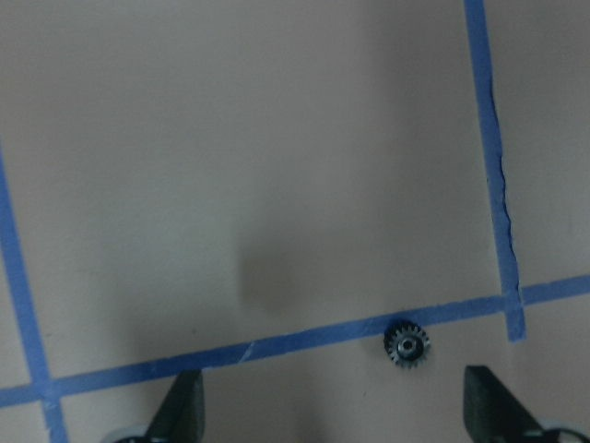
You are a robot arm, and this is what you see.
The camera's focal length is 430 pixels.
Q: Need depth of point (55, 92) from the camera.
A: 20.5 centimetres
Q: Does point (218, 246) sit beyond the 16 centimetres mark from the camera?
A: Yes
Q: Say the depth of point (468, 104).
A: 21.4 centimetres
Q: depth of point (57, 83)
A: 20.5 centimetres
